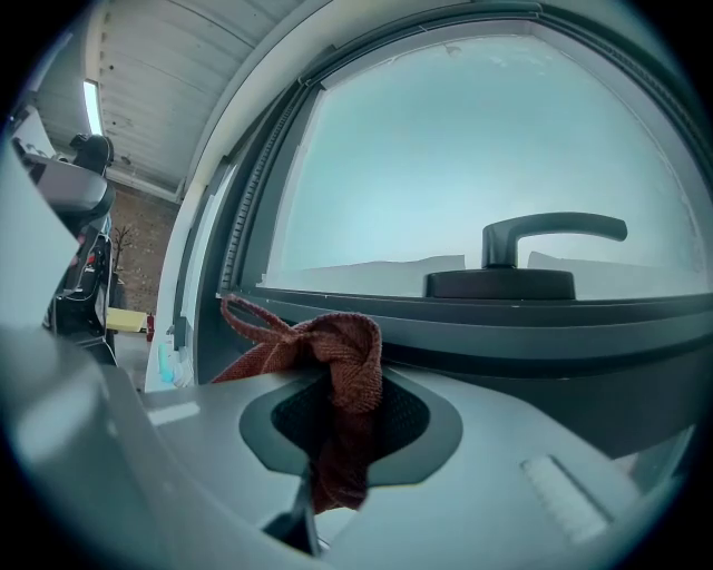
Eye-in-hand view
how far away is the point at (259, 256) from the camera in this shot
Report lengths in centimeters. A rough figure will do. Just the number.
32
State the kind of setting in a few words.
Indoors, beside a frosted-looking panel
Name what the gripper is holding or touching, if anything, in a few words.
A reddish-brown woven cloth
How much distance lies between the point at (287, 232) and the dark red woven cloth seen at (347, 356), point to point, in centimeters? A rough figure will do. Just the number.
31
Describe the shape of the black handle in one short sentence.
It has a short upright stem that bends into a long, slightly curved horizontal lever.
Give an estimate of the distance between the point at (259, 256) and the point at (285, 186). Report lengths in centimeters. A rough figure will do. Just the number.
19
